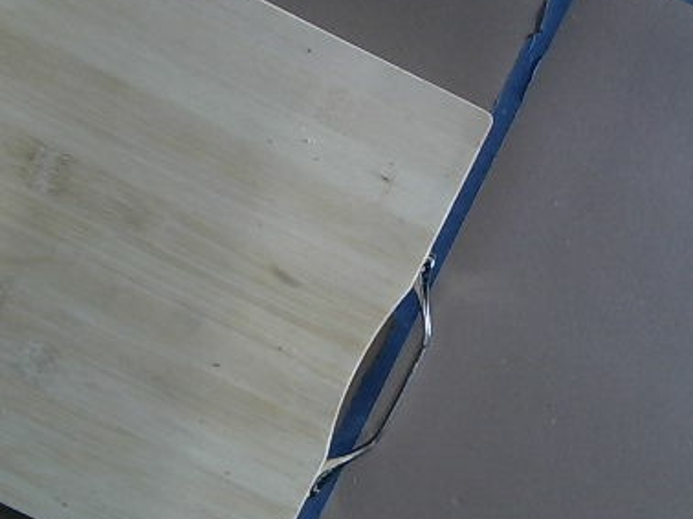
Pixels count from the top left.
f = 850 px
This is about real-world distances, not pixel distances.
Question: How long would a straight line from point column 261, row 213 to point column 136, row 507 be?
Answer: 14.0 cm

Question: Please report the distance between the lens and point column 330, row 437.
Answer: 37.5 cm

Question: Could you tell me how far apart point column 600, row 455 and point column 609, row 10 really are?
Answer: 19.6 cm

